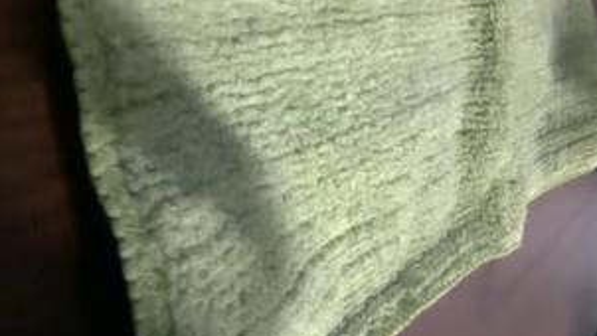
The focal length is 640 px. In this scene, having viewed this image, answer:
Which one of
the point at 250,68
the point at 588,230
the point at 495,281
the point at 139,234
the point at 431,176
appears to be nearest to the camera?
the point at 139,234

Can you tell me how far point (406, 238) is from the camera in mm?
164

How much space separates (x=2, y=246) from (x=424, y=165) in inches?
4.57

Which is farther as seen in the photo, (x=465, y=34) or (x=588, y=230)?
(x=588, y=230)

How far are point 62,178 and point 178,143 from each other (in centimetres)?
1.8

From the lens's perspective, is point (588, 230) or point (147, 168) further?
point (588, 230)

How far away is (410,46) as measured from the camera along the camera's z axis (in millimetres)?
160

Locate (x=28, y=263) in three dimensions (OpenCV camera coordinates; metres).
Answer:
(-0.034, 0.012, 0.081)

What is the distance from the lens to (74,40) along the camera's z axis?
81 millimetres

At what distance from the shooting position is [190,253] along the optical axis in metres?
0.10

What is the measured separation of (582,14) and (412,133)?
0.18 metres

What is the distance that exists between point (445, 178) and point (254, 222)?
86 millimetres

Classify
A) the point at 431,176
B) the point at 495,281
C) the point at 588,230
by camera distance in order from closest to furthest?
the point at 431,176
the point at 495,281
the point at 588,230

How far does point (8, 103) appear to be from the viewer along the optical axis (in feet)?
0.25

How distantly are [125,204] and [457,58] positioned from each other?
0.405 feet

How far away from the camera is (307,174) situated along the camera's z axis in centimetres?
12.7

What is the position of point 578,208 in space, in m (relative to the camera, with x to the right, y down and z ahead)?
(0.170, 0.025, 0.395)

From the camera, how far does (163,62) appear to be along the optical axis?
0.09 m

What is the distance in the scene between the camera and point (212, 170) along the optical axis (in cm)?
10.3

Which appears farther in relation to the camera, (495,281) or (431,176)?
(495,281)

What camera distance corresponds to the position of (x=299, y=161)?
4.89 inches

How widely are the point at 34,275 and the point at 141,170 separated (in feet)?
0.06

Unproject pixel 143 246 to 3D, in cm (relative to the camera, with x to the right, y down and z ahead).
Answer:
(-2.2, 1.1, 9.0)
